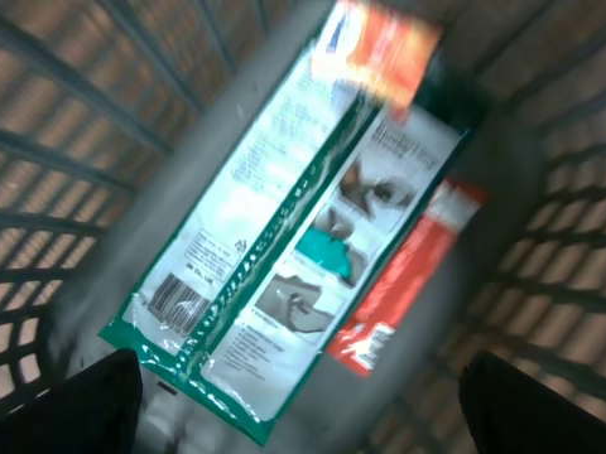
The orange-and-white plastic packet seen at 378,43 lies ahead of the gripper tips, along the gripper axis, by 0.24 m.
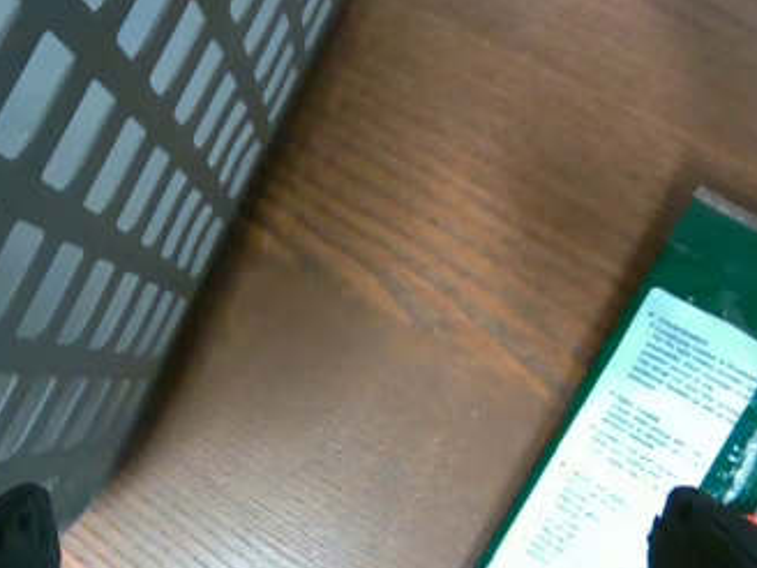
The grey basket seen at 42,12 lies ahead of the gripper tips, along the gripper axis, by 0.09 m.
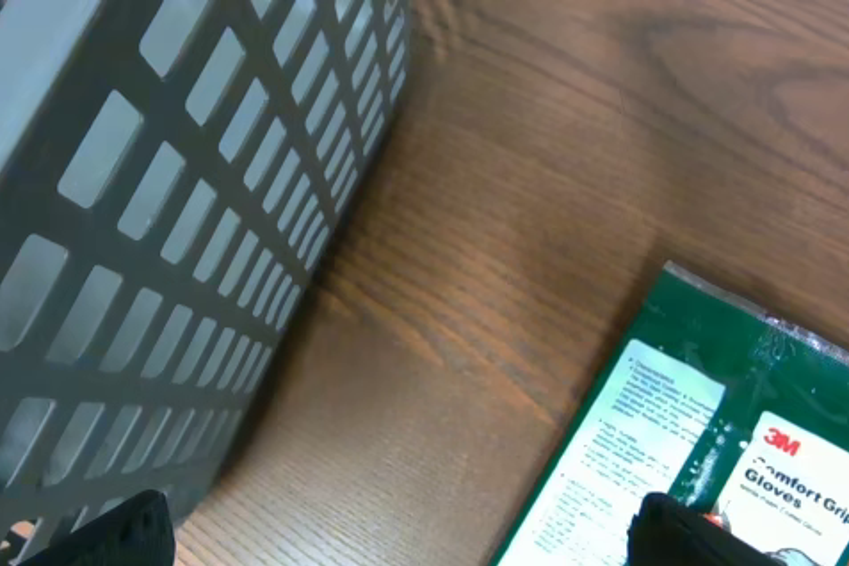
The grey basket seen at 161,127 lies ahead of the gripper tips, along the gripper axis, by 0.09 m.
